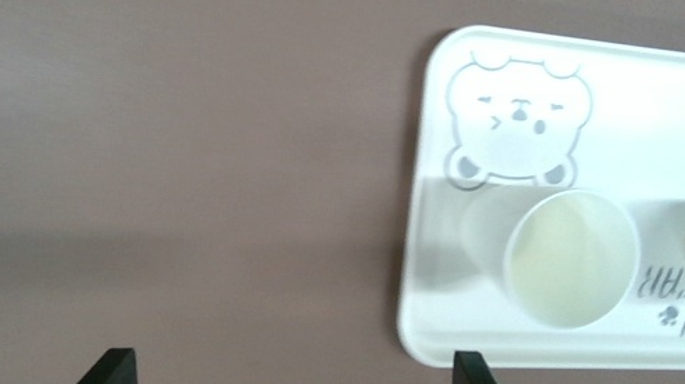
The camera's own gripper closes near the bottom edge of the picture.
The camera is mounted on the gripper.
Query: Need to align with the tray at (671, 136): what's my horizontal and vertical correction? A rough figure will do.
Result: It needs 10 inches right and 3 inches up.
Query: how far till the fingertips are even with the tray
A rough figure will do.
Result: I'd say 8 inches.
